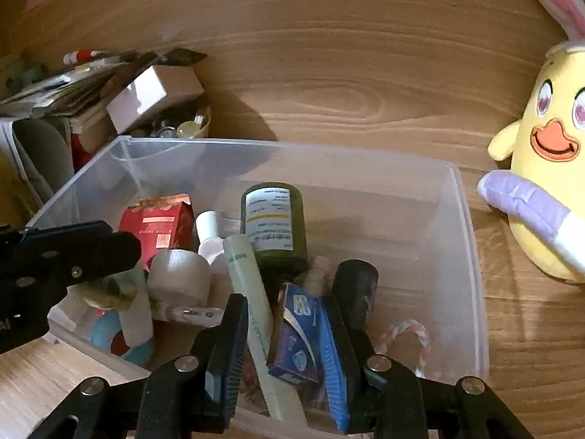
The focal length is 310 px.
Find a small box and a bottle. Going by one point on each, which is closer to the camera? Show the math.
Small box: at (164, 86), depth: about 24.0 cm
Bottle: at (271, 205), depth: about 18.7 cm
Comparison: 18.7 < 24.0
Closer to the camera: bottle
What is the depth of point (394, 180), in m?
0.188
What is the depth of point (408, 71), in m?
0.238
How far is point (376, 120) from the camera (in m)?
0.281
